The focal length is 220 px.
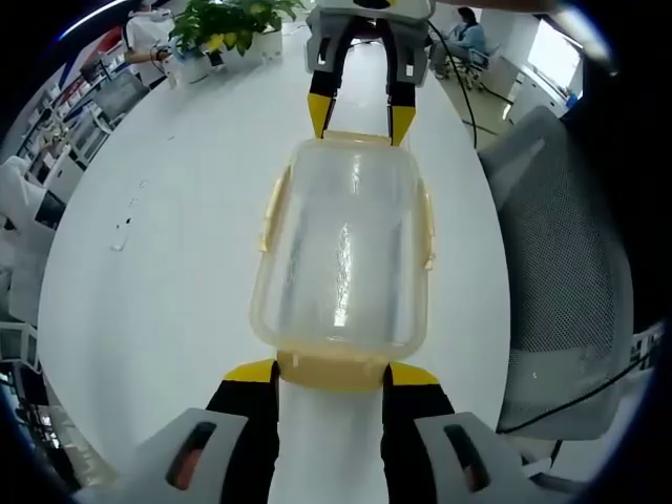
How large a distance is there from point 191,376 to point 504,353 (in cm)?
36.5

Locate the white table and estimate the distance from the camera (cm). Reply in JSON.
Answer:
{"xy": [169, 264], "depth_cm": 23.3}

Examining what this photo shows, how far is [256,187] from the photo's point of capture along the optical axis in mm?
267

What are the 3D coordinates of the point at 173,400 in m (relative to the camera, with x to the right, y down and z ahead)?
(-0.190, 0.168, 0.174)

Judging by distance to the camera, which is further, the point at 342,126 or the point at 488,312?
the point at 342,126

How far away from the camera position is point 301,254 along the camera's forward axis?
0.190 meters

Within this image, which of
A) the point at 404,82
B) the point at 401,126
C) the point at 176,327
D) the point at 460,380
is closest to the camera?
the point at 404,82

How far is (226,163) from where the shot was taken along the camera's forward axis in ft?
0.943

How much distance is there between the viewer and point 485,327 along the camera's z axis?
203 mm

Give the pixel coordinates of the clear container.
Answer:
[341, 257]

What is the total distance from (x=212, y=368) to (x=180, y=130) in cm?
47.5

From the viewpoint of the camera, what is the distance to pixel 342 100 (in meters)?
0.342

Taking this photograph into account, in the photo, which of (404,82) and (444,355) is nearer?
(404,82)

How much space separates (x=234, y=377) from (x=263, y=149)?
309 millimetres

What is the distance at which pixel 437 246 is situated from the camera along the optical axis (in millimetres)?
236

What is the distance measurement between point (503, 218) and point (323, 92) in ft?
1.058

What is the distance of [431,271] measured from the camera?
225 millimetres

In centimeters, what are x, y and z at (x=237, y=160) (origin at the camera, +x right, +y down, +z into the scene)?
(-14.2, -15.0, 28.8)

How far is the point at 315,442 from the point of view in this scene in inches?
6.52
